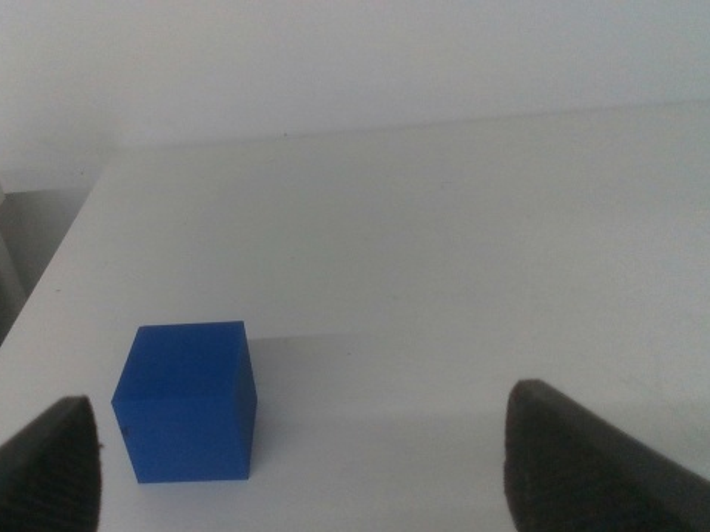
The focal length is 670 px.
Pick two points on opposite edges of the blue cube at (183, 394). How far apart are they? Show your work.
Physical size: about 6.4 cm
Edge pixels: (181, 325), (187, 480)
Size in pixels = sqrt((187 - 181)^2 + (480 - 325)^2) = 155 px
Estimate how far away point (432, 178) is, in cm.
50.9
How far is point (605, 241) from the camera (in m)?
0.412
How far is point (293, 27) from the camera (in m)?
0.554
